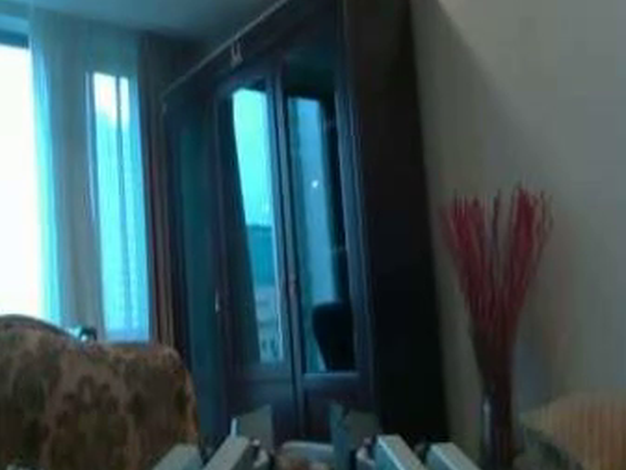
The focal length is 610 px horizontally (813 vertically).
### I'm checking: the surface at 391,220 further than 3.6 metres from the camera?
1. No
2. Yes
1. No

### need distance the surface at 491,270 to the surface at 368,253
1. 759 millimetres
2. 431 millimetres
2. 431 millimetres

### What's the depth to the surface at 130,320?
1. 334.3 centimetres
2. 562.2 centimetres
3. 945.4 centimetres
1. 334.3 centimetres

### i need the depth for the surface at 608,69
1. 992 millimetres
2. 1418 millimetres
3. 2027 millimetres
3. 2027 millimetres

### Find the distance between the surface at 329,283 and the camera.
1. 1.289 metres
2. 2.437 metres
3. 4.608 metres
2. 2.437 metres

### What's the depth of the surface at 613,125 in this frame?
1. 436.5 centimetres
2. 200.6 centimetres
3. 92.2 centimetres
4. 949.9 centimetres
2. 200.6 centimetres

